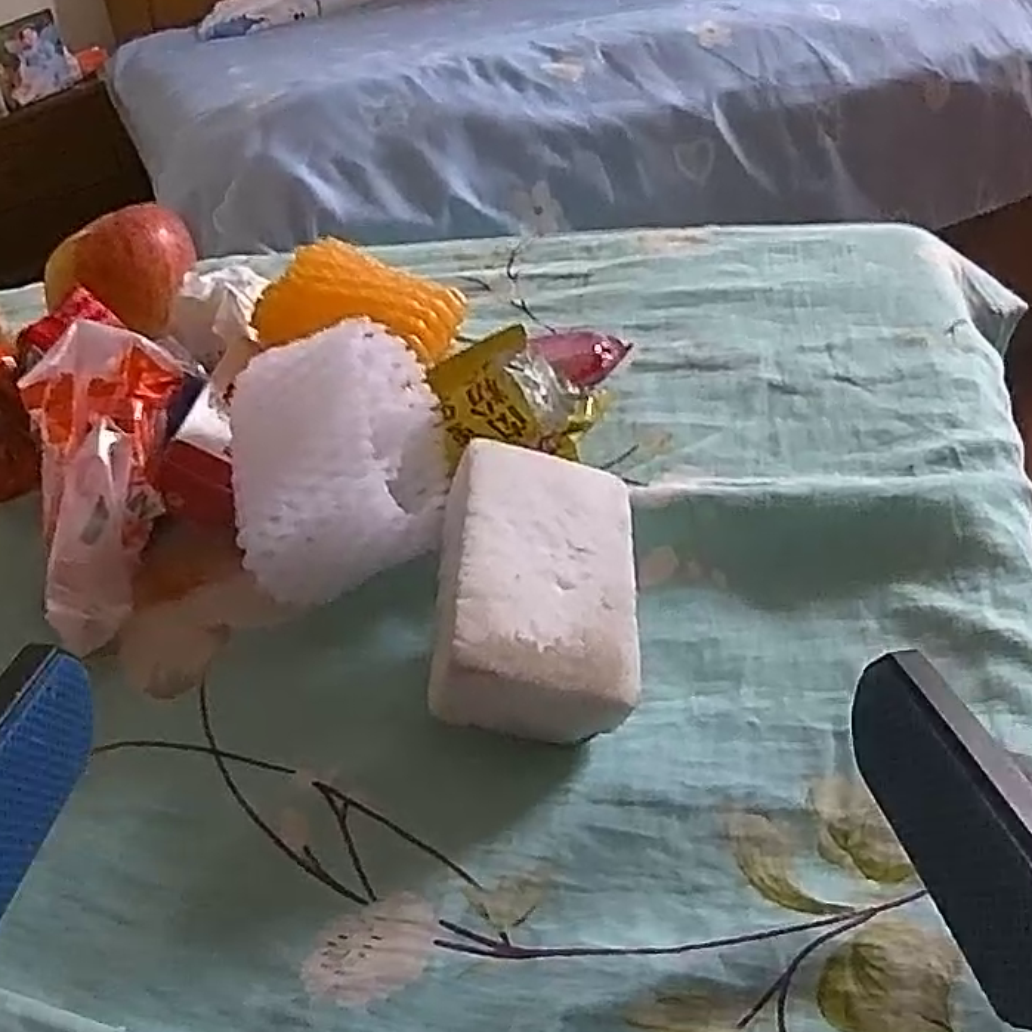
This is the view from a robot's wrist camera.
closer to camera: the white foam block at x=534, y=611 or the yellow wrapper at x=501, y=396? Answer: the white foam block
3 inches: is the white foam block at x=534, y=611 wider than that? Answer: no
How far back from the lens is the green flowered cloth at x=745, y=411? Answer: approx. 13.1 inches
